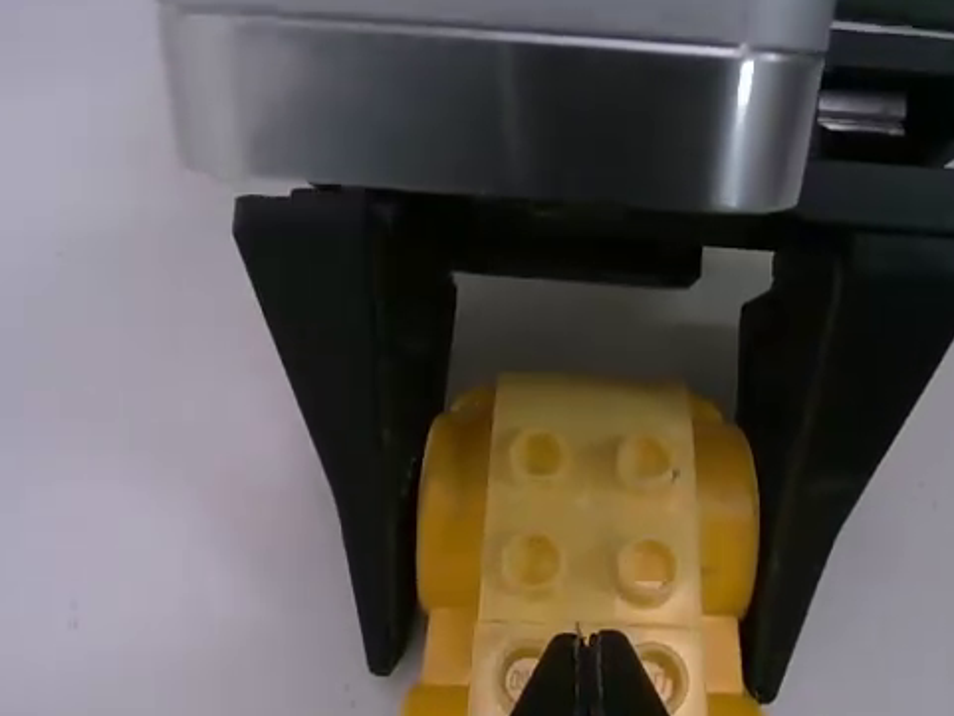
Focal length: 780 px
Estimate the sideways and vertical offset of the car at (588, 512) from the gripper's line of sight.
Right: 0.1 cm; up: 0.7 cm

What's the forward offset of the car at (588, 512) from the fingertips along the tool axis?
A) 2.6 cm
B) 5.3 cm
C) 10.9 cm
A)

